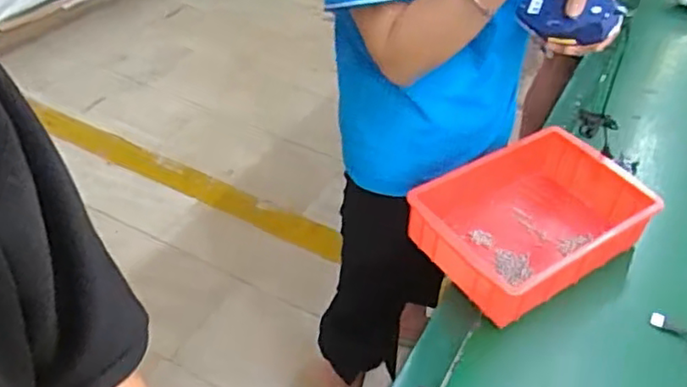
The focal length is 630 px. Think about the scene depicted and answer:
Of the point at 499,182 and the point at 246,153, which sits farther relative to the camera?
the point at 246,153

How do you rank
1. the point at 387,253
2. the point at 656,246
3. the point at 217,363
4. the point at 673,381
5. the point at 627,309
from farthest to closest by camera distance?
the point at 217,363 → the point at 387,253 → the point at 656,246 → the point at 627,309 → the point at 673,381

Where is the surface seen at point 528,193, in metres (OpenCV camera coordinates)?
(0.270, 0.001, 0.913)

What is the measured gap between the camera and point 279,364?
1.528 m

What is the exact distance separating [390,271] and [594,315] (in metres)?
0.329

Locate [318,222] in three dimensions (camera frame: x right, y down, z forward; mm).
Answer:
(-73, 89, 1936)

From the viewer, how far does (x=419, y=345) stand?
75.2 cm

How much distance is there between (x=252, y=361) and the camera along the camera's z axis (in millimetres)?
1540

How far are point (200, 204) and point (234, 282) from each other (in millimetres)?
351

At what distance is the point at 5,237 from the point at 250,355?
1.348 m

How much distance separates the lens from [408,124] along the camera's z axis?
33.88 inches

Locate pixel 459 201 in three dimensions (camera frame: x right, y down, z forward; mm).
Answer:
(162, 11, 876)

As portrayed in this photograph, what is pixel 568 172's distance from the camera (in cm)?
90.9

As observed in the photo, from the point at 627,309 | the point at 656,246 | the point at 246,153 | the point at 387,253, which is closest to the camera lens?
the point at 627,309

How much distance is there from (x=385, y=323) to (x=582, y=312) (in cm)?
37.5

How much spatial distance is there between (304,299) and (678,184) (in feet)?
3.368

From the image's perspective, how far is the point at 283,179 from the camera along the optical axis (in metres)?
2.068

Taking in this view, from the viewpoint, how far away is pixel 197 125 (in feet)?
7.340

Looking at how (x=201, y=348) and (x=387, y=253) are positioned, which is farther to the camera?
(x=201, y=348)

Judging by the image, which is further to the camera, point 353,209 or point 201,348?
point 201,348

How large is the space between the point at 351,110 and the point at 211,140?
1.406 metres

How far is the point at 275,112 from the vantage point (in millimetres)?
2264

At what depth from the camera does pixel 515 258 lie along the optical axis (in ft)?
2.762
